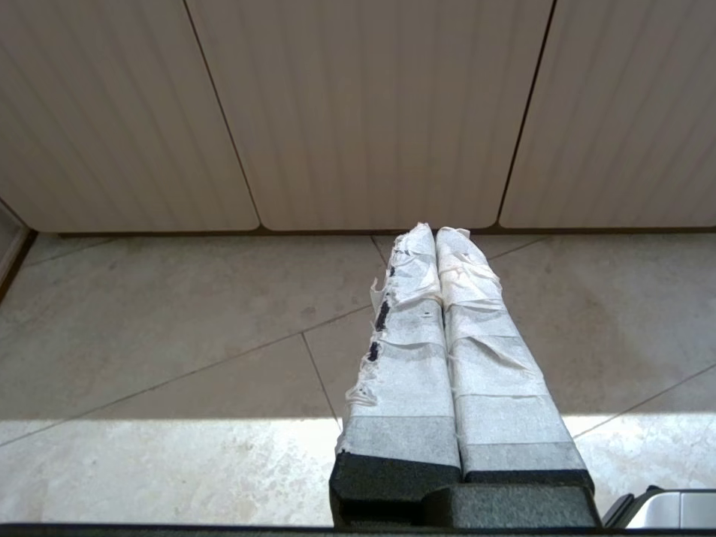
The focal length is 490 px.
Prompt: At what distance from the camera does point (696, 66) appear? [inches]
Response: 23.8 in.

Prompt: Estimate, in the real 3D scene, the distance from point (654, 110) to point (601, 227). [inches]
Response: 10.8 in.

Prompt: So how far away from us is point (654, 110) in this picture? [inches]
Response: 26.1 in.

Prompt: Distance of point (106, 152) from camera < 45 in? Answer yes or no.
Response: Yes.

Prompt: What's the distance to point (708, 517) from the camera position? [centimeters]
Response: 41.1 cm.

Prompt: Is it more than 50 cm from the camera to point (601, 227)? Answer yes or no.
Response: Yes.

